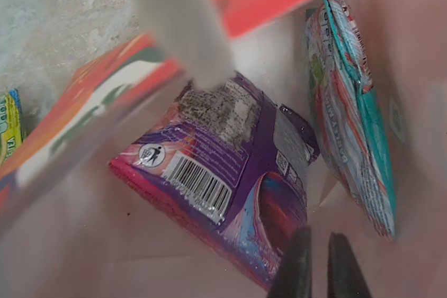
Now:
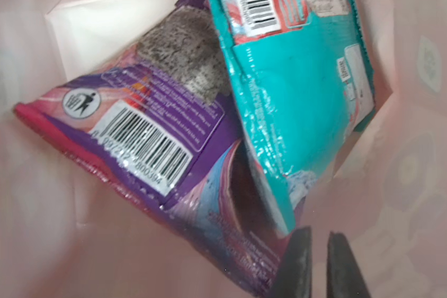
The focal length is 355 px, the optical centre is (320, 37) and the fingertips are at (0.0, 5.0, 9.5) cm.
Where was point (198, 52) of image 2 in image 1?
[222, 108]
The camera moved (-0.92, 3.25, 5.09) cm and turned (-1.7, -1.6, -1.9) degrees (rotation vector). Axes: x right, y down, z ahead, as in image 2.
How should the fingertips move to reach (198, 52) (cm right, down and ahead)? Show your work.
In image 1: (222, 108)
Lens distortion: small, but non-square pixels can throw off triangulation
Depth by eye ≈ 17.7 cm
Right of the camera = (x - centre x) · depth / focal length = (198 - 320) · 17.7 / 355 = -6.1 cm
Down from the camera = (y - centre y) · depth / focal length = (52 - 37) · 17.7 / 355 = 0.7 cm
From the fingertips = (right, down, depth) - fingertips = (-6.1, 0.7, 17.7) - (0.0, 5.0, 9.5) = (-6.1, -4.3, 8.2) cm
Between the fingers? no
